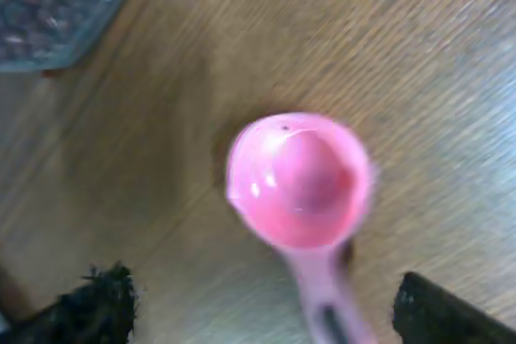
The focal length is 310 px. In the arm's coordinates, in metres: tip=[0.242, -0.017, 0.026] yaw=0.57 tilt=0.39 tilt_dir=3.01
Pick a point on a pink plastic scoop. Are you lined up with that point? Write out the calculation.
Pink plastic scoop: pixel (302, 171)
Where the gripper would land: (294, 240)
Error right in the image ≈ 0.005 m
Error up in the image ≈ 0.031 m
Image right, in the arm's axes = (cos(yaw), sin(yaw)) = (cos(0.57), sin(0.57)) = (0.842, 0.540)
Image up, in the arm's axes = (-sin(yaw), cos(yaw)) = (-0.540, 0.842)
Move = error right × image right + error up × image up = 0.005 × (0.842, 0.540) + 0.031 × (-0.540, 0.842) = (-0.013, 0.029) m
Goal = tip + move = (0.242, -0.017) + (-0.013, 0.029) = (0.229, 0.012) m
Length of the move = √((-0.013)² + 0.029²) = 0.032 m
Lined up (within 0.02 m)? 0.032 ≥ 0.02, so no
